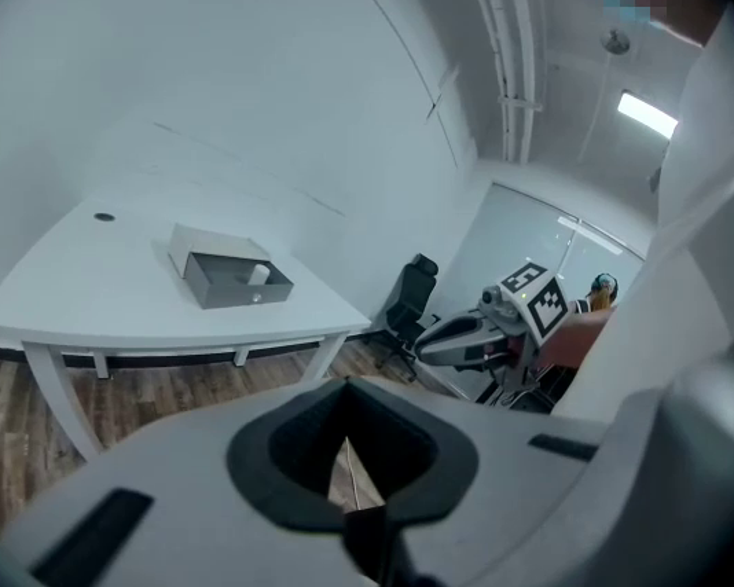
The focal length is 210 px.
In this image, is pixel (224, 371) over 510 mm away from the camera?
Yes
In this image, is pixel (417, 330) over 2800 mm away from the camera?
No
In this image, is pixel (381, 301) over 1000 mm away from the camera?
Yes
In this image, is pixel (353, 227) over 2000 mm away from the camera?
No
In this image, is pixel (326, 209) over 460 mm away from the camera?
Yes
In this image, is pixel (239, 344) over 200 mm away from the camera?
Yes
